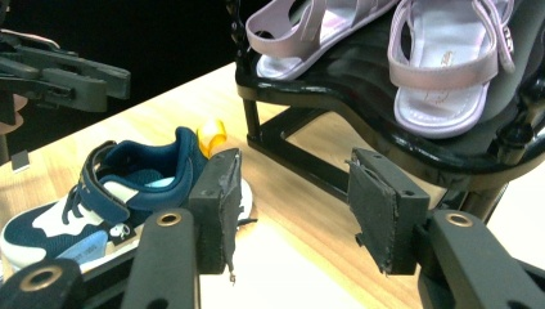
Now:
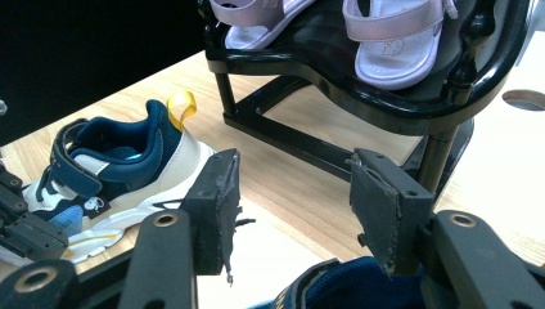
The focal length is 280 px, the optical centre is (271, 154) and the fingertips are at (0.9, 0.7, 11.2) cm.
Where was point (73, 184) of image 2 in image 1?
[101, 210]
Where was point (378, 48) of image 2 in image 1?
[420, 92]
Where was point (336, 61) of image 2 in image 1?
[372, 100]
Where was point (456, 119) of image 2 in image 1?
[504, 177]
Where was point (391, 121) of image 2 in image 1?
[427, 171]
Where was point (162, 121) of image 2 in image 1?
[193, 151]
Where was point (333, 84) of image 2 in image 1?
[368, 124]
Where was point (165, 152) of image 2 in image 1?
[193, 181]
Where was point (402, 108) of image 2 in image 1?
[443, 160]
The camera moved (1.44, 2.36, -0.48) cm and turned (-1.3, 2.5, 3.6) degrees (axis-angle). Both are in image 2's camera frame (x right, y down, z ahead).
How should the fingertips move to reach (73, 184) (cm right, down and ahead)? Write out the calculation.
Same point in image 1: (101, 210)
Lens distortion: small
Corrected for the turn = (101, 210) rotated by (1.3, -2.5, -3.6) degrees = (88, 216)
Disparity in y = 216 - 184 = 32 px
Pixels from centre = 216 - 154 = 62 px
Depth = (focal length * move down - pixels from centre * move ahead) / disparity = (280 * 2.36 - 62 * (-0.48)) / 32 = (660.8 - (-29.76)) / 32 = 690.56 / 32 = 21.6 cm
Right of the camera: about -15.4 cm
Down from the camera: about 2.4 cm
Offset = (right, down, depth) - fingertips = (-15.4, 2.4, 21.6) - (0.9, 0.7, 11.2) = (-16.3, 1.7, 10.4) cm
Would closing now pinch that exact spot? no
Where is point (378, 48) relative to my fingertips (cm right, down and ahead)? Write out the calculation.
Same point in image 1: (420, 92)
Lens distortion: small
Corrected for the turn = (420, 92) rotated by (1.3, -2.5, -3.6) degrees = (401, 78)
Disparity in y = 78 - 48 = 30 px
Pixels from centre = 78 - 154 = -76 px
Depth = (focal length * move down - pixels from centre * move ahead) / disparity = (280 * 2.36 - (-76) * (-0.48)) / 30 = (660.8 - 36.48) / 30 = 624.32 / 30 = 20.8 cm
Right of the camera = (x - centre x) * depth / focal length = (378 - 271) * 20.8 / 280 = 7.9 cm
Down from the camera = (y - centre y) * depth / focal length = (48 - 154) * 20.8 / 280 = -7.9 cm
Offset = (right, down, depth) - fingertips = (7.9, -7.9, 20.8) - (0.9, 0.7, 11.2) = (7.0, -8.6, 9.6) cm
Would closing now pinch that exact spot? no
